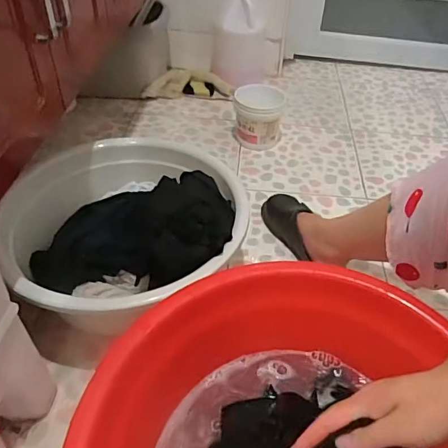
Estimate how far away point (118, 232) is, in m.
0.66
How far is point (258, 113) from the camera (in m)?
1.03
